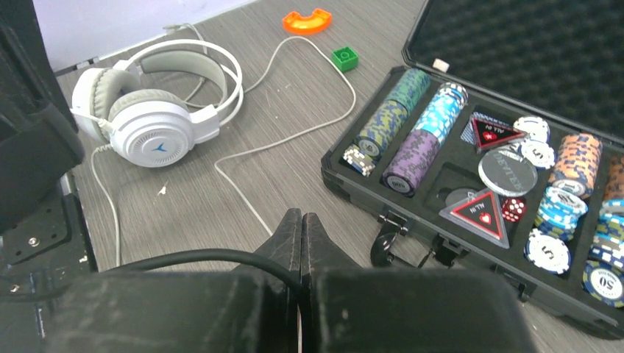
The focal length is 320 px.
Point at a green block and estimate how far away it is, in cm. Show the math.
Location: (345, 58)
Opposite edges: (337, 50), (353, 68)
Apparent span = √((353 - 337)² + (68 - 50)²) = 24 px
Actual span ≈ 4.1 cm
Depth = focal length · actual span / apparent span = 320 · 4.1 / 24 = 54.7 cm
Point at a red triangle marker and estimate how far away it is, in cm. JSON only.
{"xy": [494, 134], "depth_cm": 36.8}
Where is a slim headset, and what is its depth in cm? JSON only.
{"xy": [137, 118], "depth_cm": 35.7}
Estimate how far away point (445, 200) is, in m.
0.351
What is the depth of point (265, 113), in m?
0.479
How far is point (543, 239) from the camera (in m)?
0.313
